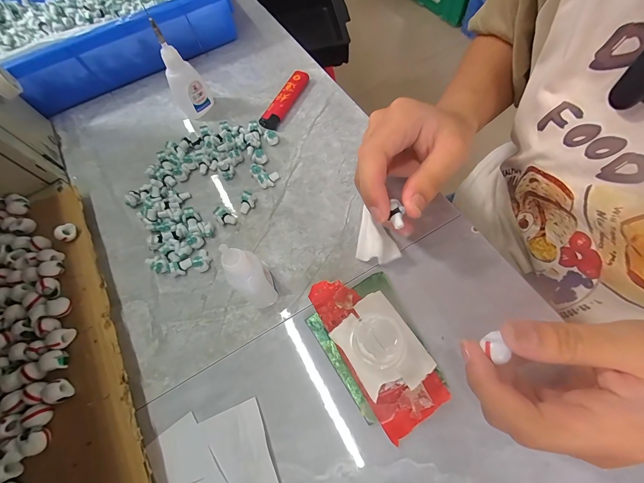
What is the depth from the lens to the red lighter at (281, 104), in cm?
30.4
